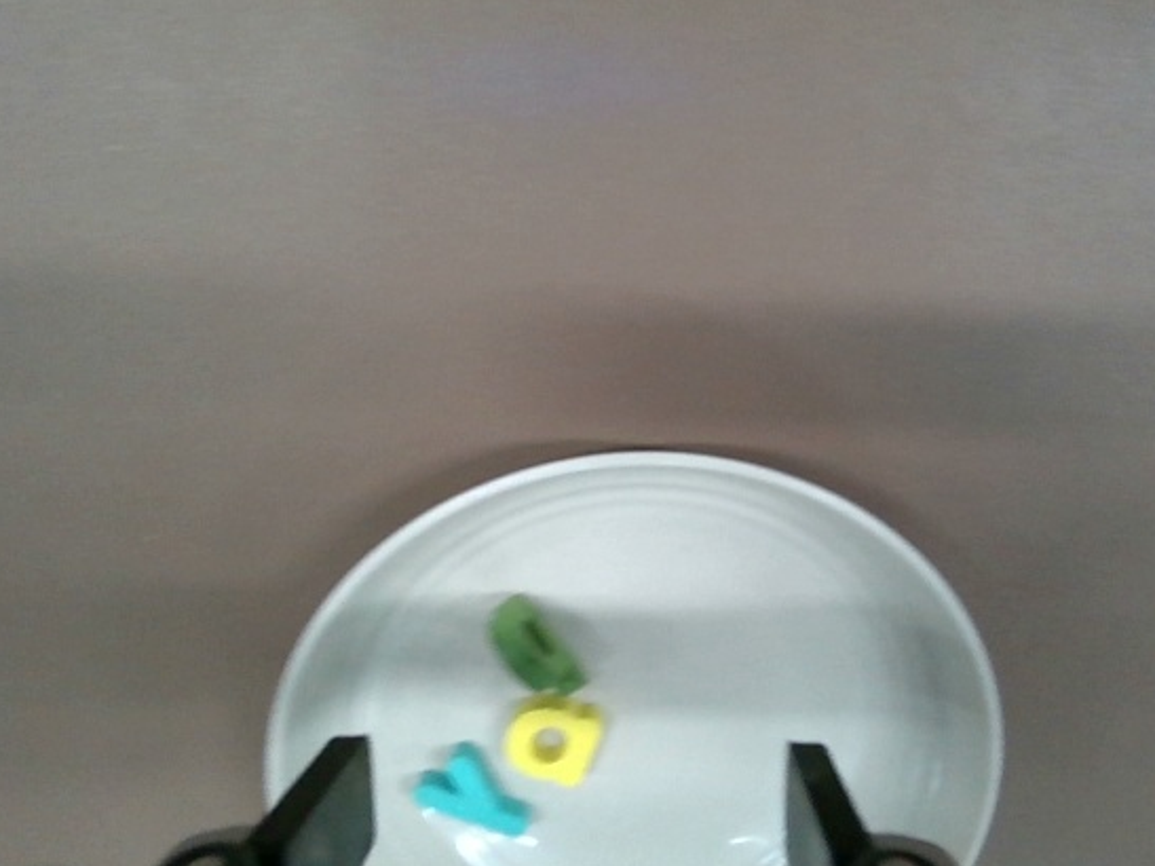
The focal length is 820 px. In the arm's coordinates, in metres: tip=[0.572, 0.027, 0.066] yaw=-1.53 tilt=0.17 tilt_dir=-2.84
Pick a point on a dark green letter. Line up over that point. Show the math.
Dark green letter: at (535, 643)
Spot straight below the gripper: (586, 622)
Error right in the picture ≈ -0.014 m
Error up in the picture ≈ -0.004 m
Picture right, in the arm's axes = (cos(yaw), sin(yaw)) = (cos(-1.53), sin(-1.53)) = (0.041, -0.999)
Picture up, in the arm's axes = (-sin(yaw), cos(yaw)) = (0.999, 0.041)
Move = error right × picture right + error up × picture up = -0.014 × (0.041, -0.999) + (-0.004) × (0.999, 0.041) = (-0.005, 0.014) m
Goal = tip + move = (0.572, 0.027) + (-0.005, 0.014) = (0.567, 0.041) m
Distance to move = √((-0.005)² + 0.014²) = 0.015 m
Lined up to begin with (within 0.02 m)? 0.015 < 0.02, so yes
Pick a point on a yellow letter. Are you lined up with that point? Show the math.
Yellow letter: at (554, 740)
Spot straight below the gripper: (586, 622)
Error right in the picture ≈ -0.011 m
Error up in the picture ≈ -0.039 m
Picture right, in the arm's axes = (cos(yaw), sin(yaw)) = (cos(-1.53), sin(-1.53)) = (0.041, -0.999)
Picture up, in the arm's axes = (-sin(yaw), cos(yaw)) = (0.999, 0.041)
Move = error right × picture right + error up × picture up = -0.011 × (0.041, -0.999) + (-0.039) × (0.999, 0.041) = (-0.039, 0.009) m
Goal = tip + move = (0.572, 0.027) + (-0.039, 0.009) = (0.533, 0.036) m
Distance to move = √((-0.039)² + 0.009²) = 0.040 m
Lined up (within 0.02 m)? 0.040 ≥ 0.02, so no
